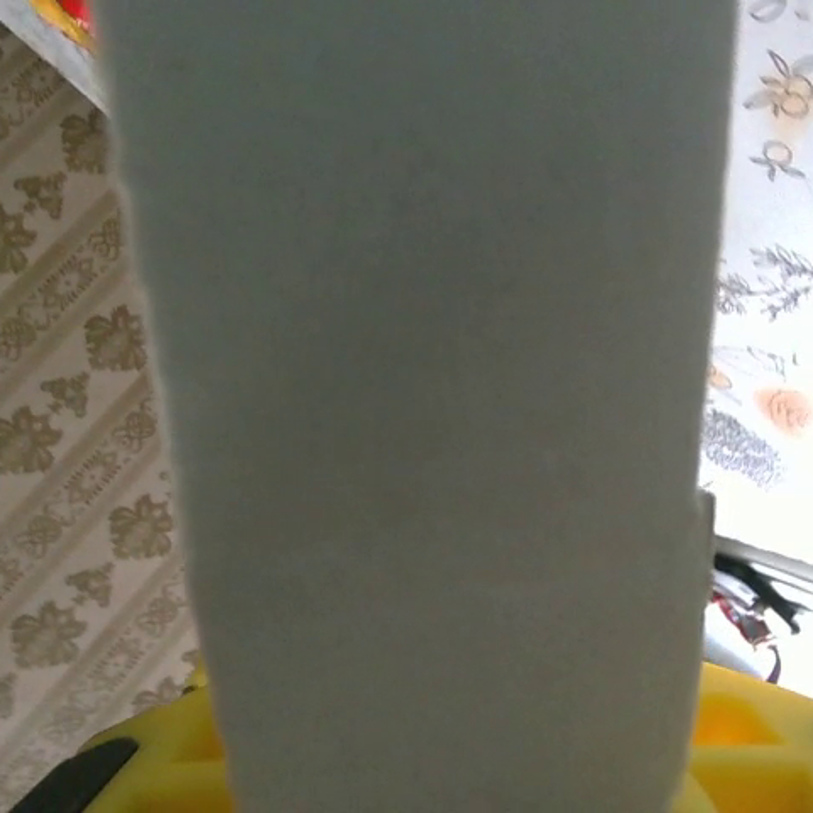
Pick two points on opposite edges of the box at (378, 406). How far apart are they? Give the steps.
Real size ≈ 4.4 cm
Edges: (165, 406), (702, 406)
Size in pixels = 702 - 165 = 537 px
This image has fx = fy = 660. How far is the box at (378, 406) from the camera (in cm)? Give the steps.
Distance = focal length · real size / size in pixels = 660 · 4.4 / 537 = 5.4 cm
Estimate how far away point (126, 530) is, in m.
0.674
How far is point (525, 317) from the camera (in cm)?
5.1
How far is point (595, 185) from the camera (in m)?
0.050
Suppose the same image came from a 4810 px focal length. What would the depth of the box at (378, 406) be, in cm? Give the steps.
Distance = focal length · real size / size in pixels = 4810 · 4.4 / 537 = 39.4 cm
